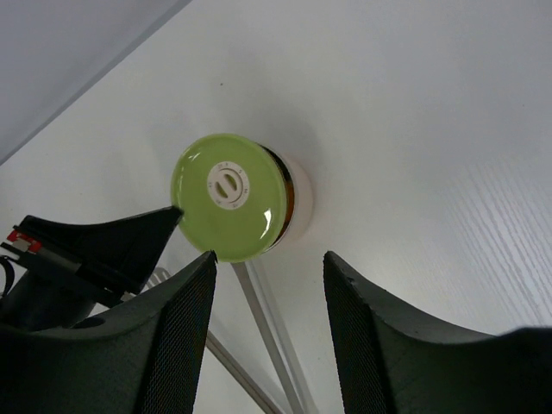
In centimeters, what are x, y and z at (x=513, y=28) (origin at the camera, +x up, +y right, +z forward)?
(16.1, 21.2, 29.8)

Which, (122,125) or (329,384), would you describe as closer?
(329,384)

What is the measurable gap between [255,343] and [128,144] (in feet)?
1.068

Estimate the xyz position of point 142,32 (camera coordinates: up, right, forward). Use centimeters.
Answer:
(25.0, -18.8, 47.2)

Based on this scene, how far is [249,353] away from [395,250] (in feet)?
0.685

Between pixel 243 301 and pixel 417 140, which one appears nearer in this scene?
pixel 417 140

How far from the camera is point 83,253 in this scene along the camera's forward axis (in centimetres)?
26.2

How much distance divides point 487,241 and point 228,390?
13.19 inches

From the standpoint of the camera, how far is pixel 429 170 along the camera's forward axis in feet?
1.064

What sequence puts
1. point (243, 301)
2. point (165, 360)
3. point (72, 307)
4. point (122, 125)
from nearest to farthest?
point (165, 360) < point (72, 307) < point (243, 301) < point (122, 125)

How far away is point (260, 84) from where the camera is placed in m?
0.398

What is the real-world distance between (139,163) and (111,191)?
2.61 inches

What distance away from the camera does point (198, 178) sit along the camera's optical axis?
1.007ft

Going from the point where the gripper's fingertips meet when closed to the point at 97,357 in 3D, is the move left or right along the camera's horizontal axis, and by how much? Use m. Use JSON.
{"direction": "left", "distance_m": 0.023}

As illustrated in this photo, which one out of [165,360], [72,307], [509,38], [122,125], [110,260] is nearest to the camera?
[165,360]

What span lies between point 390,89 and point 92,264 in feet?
1.035

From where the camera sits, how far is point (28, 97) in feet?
1.664

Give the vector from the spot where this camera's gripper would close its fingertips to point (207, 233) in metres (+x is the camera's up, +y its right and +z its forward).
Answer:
(-0.001, -0.060, 0.164)

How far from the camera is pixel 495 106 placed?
0.303 metres

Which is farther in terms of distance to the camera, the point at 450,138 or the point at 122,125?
the point at 122,125

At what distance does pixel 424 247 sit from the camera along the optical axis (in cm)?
32.5

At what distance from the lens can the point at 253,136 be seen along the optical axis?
1.317ft

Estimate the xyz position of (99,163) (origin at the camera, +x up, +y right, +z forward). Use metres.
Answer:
(0.070, -0.266, 0.506)

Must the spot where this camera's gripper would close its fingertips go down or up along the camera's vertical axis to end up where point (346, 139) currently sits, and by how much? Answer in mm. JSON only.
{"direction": "up", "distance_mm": 95}

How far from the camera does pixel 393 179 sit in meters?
0.338

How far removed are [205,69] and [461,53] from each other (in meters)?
0.289

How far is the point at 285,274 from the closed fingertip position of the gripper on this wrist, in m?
0.241
